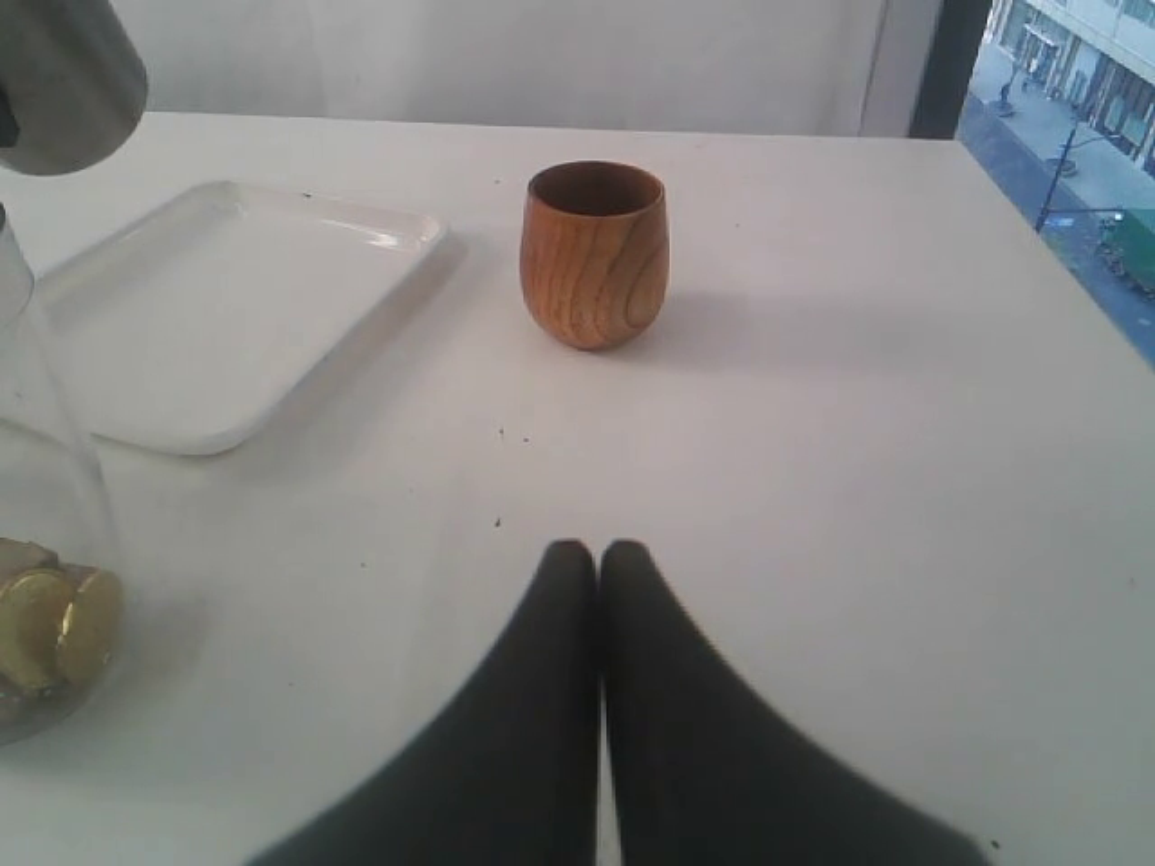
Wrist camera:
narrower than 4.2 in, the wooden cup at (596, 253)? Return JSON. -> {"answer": true}
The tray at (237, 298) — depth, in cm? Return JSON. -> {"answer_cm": 49.4}
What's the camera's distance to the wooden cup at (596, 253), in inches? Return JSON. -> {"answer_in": 16.4}
